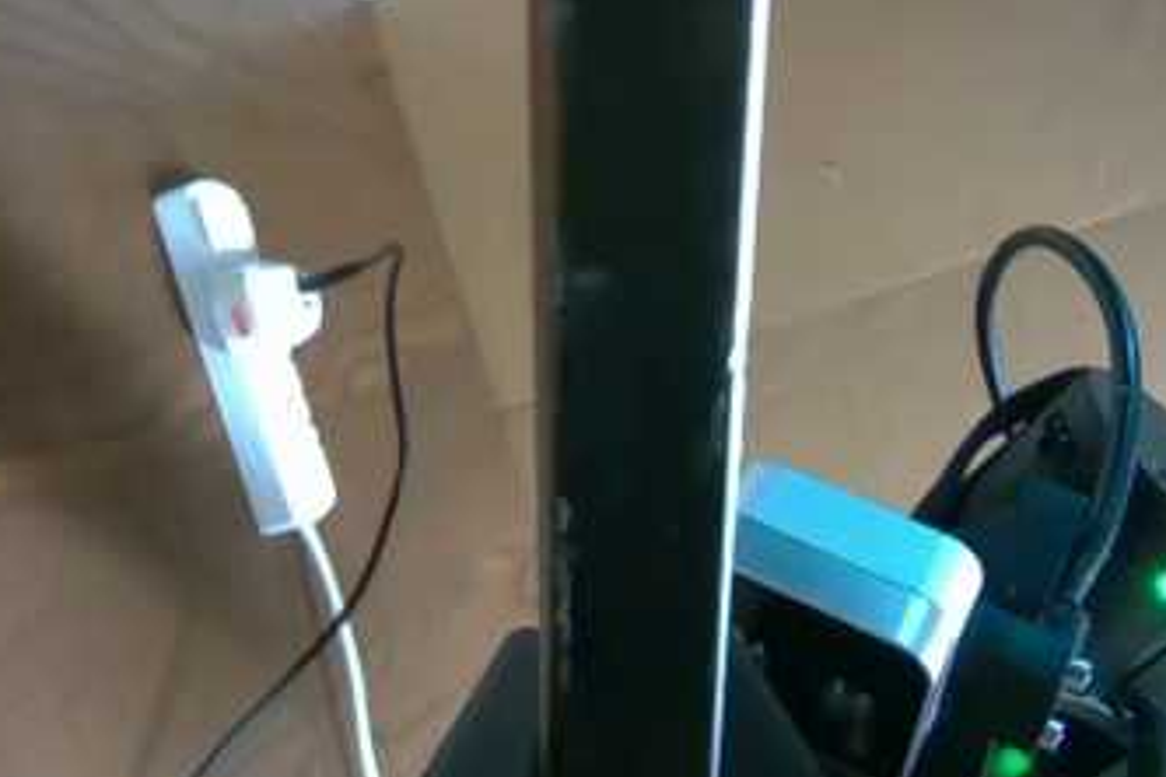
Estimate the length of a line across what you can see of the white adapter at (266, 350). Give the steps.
Actual size ≈ 20.5 cm
Endpoints: (211, 184), (322, 516)
Size in the image = √((322 − 211)² + (516 − 184)²) = 350 px
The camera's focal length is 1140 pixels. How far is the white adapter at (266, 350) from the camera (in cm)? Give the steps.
Depth = focal length × actual size / size in the image = 1140 × 20.5 / 350 = 66.8 cm
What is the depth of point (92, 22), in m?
0.648
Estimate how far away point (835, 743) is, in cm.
19.8
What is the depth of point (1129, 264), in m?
0.939
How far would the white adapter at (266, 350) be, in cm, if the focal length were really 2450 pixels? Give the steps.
Depth = focal length × actual size / size in the image = 2450 × 20.5 / 350 = 143.5 cm
